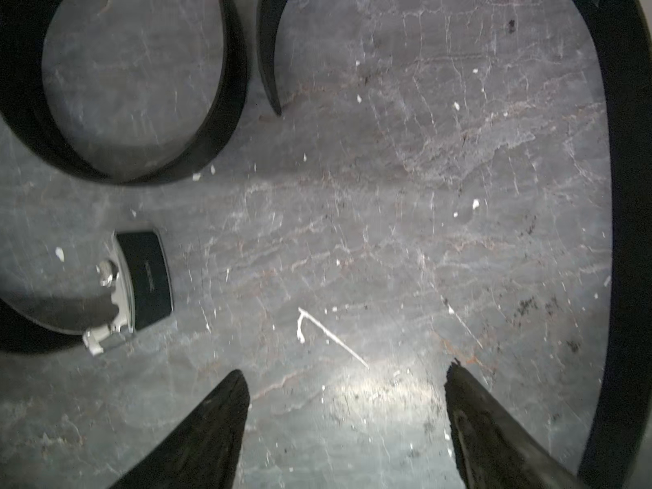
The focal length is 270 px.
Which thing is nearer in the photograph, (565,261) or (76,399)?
(565,261)

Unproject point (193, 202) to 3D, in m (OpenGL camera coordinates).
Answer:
(-0.102, 0.031, -0.223)

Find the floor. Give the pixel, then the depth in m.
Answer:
(379, 232), 0.206 m

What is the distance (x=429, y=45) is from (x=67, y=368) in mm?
376

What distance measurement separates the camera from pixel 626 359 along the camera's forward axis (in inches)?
7.14

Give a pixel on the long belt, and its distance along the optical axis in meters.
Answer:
(638, 212), 0.172 meters

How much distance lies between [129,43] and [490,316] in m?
0.34

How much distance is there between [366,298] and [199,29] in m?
0.23

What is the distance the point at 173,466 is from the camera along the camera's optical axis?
0.196 ft

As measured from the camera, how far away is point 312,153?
0.21 m

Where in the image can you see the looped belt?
(8, 106)

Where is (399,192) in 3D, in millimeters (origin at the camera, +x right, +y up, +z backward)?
(56, 37, -202)

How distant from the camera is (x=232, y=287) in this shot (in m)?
0.22

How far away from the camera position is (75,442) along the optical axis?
0.828ft

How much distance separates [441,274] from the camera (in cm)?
20.2

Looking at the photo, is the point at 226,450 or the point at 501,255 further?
the point at 501,255

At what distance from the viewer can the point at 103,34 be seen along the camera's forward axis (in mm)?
222

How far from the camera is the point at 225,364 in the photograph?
23.0 cm

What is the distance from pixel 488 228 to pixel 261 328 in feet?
0.62
